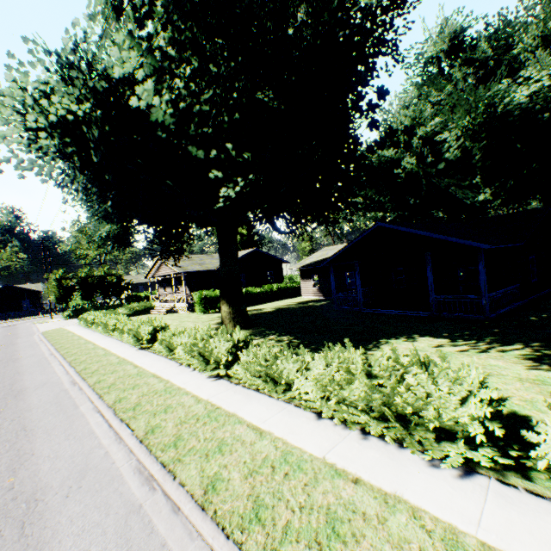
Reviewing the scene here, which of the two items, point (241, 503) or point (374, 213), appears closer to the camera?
point (241, 503)

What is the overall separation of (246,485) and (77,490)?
3112mm

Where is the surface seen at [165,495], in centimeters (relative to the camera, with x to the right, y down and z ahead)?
(-182, 365, 457)

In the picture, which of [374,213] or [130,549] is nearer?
[130,549]

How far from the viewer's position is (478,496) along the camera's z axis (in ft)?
12.5

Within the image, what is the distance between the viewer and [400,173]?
2866 cm

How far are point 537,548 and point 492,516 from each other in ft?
1.50

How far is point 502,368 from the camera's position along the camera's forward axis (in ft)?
26.1

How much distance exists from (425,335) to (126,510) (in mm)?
11799

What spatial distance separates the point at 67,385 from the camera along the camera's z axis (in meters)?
10.6

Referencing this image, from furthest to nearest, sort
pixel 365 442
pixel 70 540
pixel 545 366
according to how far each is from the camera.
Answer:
pixel 545 366, pixel 365 442, pixel 70 540

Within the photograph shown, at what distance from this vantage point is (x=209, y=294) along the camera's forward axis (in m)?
27.8

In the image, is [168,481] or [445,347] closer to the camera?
[168,481]

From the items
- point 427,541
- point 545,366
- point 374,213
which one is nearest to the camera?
point 427,541

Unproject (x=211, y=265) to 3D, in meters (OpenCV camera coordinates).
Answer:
(-7.57, -1.17, 32.50)

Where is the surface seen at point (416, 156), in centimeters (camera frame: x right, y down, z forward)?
(1426, -1208, 2791)

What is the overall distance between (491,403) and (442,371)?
2.62 feet

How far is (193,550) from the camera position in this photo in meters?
3.59

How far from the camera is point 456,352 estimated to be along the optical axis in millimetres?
9562

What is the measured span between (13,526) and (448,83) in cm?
3945

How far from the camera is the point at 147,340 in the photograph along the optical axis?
14.9 m

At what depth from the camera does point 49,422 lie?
7660 millimetres

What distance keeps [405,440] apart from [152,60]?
11.0m
